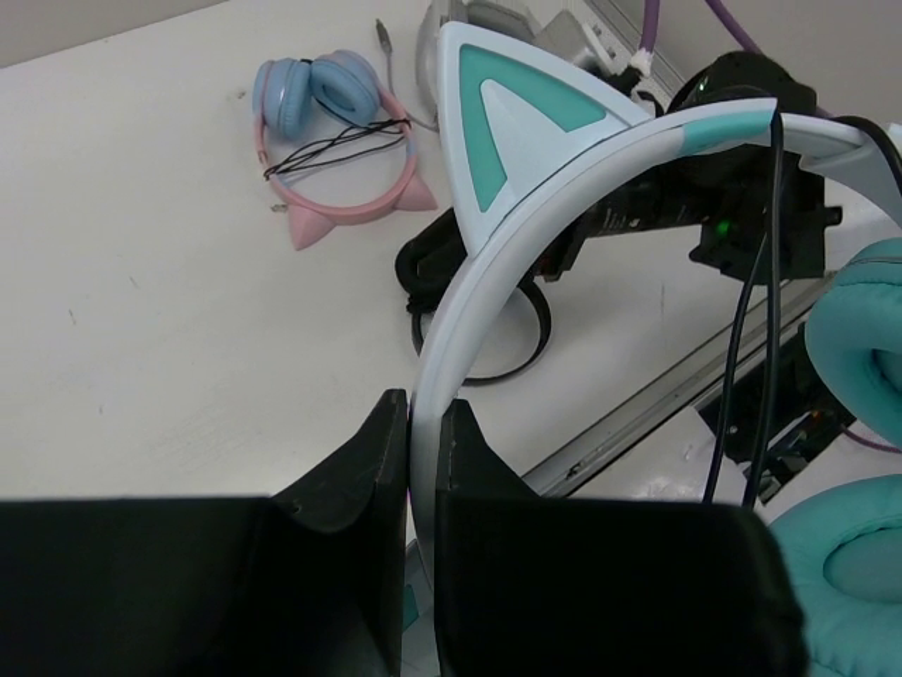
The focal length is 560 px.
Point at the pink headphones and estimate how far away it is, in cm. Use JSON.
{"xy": [343, 83], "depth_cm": 60.3}
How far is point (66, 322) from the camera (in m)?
0.535
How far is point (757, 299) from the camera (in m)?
0.679
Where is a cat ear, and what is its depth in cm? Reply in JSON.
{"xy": [307, 226], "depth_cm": 59.6}
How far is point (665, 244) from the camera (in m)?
0.687
